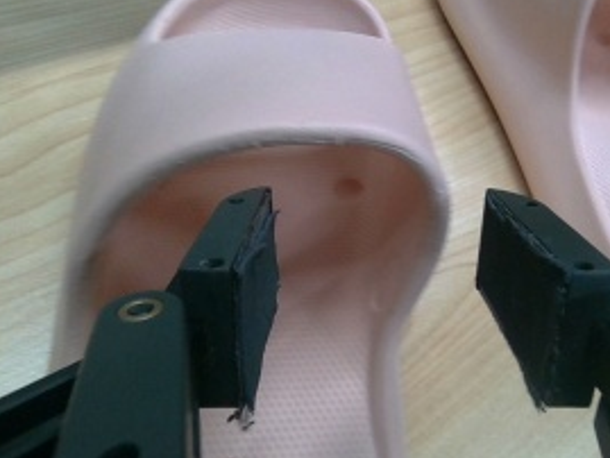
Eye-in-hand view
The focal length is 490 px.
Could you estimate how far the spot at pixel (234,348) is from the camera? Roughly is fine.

Approximately 8 centimeters.

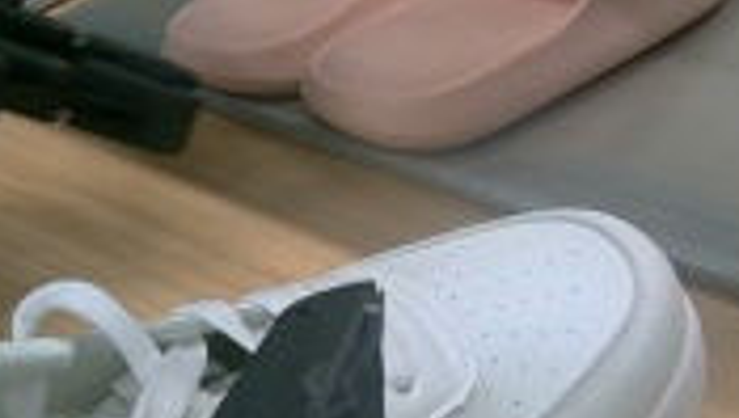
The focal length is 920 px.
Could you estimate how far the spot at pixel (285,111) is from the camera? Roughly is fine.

Approximately 41 centimeters.

